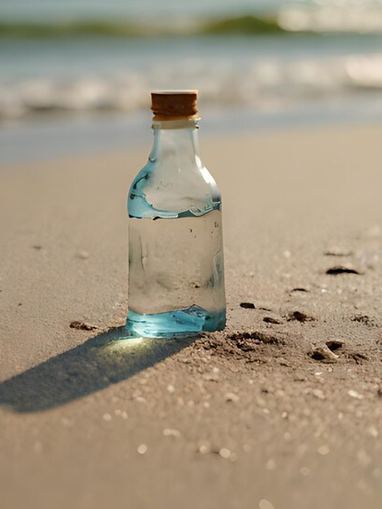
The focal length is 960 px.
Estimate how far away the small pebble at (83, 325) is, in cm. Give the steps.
Opposite edges: (69, 324), (97, 328)
True size ≈ 2.1 cm
Size in pixels = sqrt((97 - 69)^2 + (328 - 324)^2) = 28 px
Distance = focal length * true size / size in pixels = 960 * 2.1 / 28 = 72.0 cm
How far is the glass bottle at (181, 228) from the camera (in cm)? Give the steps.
Opposite edges: (177, 91), (175, 337)
True size ≈ 17.4 cm
Size in pixels = sqrt((177 - 175)^2 + (337 - 91)^2) = 246 px
Distance = focal length * true size / size in pixels = 960 * 17.4 / 246 = 67.9 cm
